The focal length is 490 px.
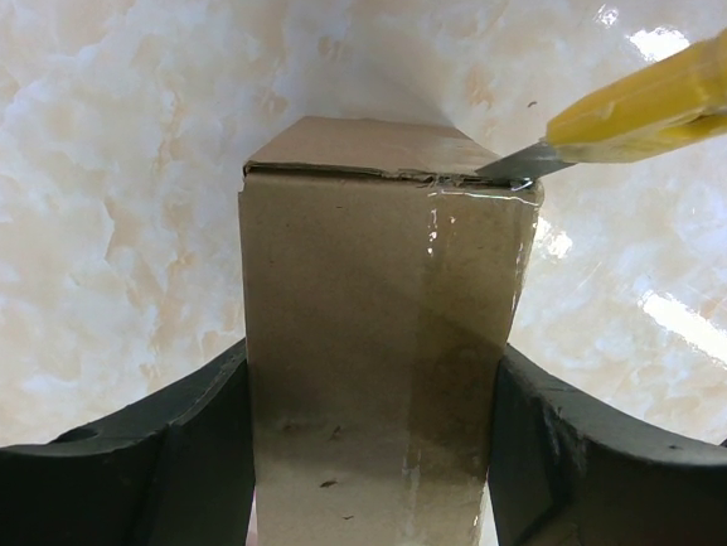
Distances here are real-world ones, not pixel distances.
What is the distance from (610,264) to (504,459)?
0.442 feet

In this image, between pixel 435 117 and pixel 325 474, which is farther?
pixel 435 117

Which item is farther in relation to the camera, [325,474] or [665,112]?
[325,474]

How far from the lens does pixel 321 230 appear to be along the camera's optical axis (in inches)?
4.03

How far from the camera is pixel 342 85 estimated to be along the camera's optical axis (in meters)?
0.186

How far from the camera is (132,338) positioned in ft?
0.750

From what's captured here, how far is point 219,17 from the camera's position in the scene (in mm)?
178

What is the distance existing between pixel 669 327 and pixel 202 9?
237mm

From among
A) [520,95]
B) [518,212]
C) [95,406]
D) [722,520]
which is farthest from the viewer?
[95,406]

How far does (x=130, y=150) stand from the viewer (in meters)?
0.196

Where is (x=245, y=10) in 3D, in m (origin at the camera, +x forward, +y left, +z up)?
(0.177, 0.043, 0.094)

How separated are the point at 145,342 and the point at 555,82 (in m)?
0.208

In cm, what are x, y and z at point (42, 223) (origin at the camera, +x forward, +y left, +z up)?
(20.8, 13.6, 2.1)

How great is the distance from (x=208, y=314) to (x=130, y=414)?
14.1cm

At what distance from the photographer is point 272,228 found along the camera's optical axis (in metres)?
0.103

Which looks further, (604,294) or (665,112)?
(604,294)

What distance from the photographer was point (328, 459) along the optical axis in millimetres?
125

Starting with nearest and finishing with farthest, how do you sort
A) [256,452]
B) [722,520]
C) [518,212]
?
[722,520] < [518,212] < [256,452]

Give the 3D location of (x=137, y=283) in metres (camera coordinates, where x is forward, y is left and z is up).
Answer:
(0.218, 0.100, -0.004)

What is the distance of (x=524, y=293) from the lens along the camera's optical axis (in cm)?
21.8

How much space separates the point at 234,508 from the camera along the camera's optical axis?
108mm

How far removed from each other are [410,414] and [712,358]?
19.1cm
